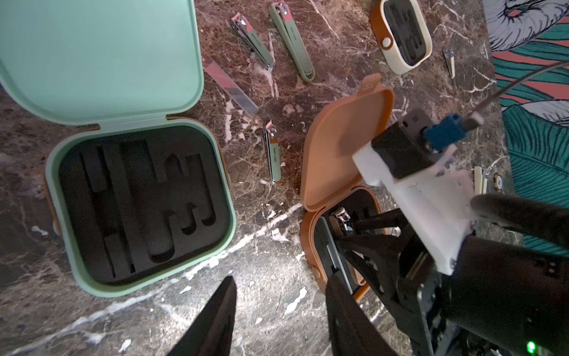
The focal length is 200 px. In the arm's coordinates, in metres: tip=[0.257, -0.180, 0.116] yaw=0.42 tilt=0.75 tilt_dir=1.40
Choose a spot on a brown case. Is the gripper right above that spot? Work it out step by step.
Brown case: pixel (352, 120)
Going straight down, the gripper lands at: (229, 245)
Error right in the image ≈ 0.085 m
Error up in the image ≈ 0.101 m
Image right, in the arm's axes = (cos(yaw), sin(yaw)) = (cos(0.42), sin(0.42)) = (0.913, 0.408)
Image up, in the arm's axes = (-sin(yaw), cos(yaw)) = (-0.408, 0.913)
Move = error right · image right + error up · image up = 0.085 · (0.913, 0.408) + 0.101 · (-0.408, 0.913) = (0.036, 0.127) m
New position = tip + move = (0.257, -0.180) + (0.036, 0.127) = (0.293, -0.053) m
Length of the move = √(0.036² + 0.127²) = 0.132 m
Lined up (within 0.02 m)? 0.132 ≥ 0.02, so no
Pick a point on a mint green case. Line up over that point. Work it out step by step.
Mint green case: pixel (101, 62)
Going straight down, the gripper lands at: (229, 245)
Error right in the image ≈ -0.092 m
Error up in the image ≈ 0.120 m
Image right, in the arm's axes = (cos(yaw), sin(yaw)) = (cos(0.42), sin(0.42)) = (0.913, 0.408)
Image up, in the arm's axes = (-sin(yaw), cos(yaw)) = (-0.408, 0.913)
Move = error right · image right + error up · image up = -0.092 · (0.913, 0.408) + 0.120 · (-0.408, 0.913) = (-0.133, 0.072) m
New position = tip + move = (0.257, -0.180) + (-0.133, 0.072) = (0.124, -0.108) m
Length of the move = √((-0.133)² + 0.072²) = 0.151 m
Lined up to begin with (within 0.02 m)? 0.151 ≥ 0.02, so no
